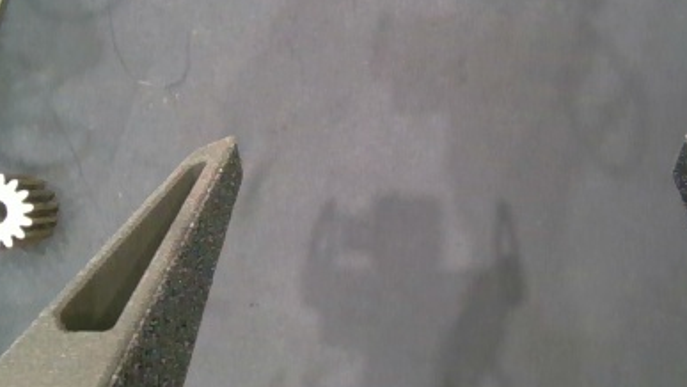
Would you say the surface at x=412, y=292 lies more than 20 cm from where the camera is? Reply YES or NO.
YES
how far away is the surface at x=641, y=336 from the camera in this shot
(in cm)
33.0 cm
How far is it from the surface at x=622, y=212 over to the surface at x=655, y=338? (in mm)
79 mm
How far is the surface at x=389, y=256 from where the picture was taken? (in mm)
343 mm
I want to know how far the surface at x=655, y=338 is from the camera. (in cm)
32.9 cm
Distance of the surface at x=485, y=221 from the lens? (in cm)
33.7 cm
